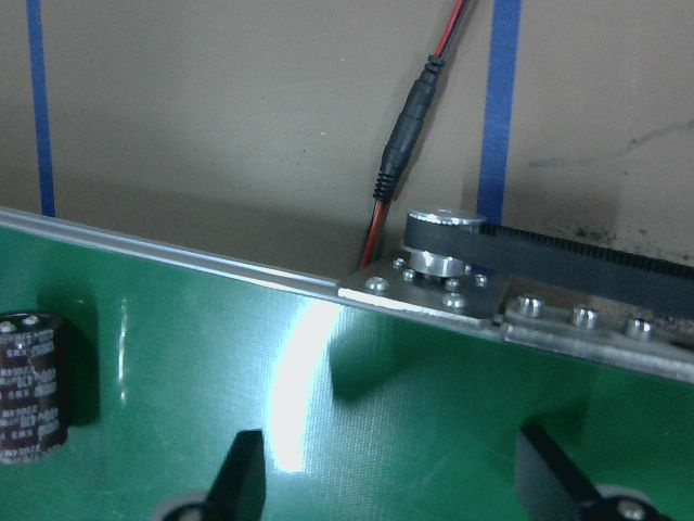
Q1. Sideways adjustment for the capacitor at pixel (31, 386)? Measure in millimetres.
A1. left: 131

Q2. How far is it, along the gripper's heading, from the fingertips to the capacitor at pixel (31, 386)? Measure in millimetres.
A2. 28

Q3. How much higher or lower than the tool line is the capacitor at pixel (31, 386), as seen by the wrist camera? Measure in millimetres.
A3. up: 9

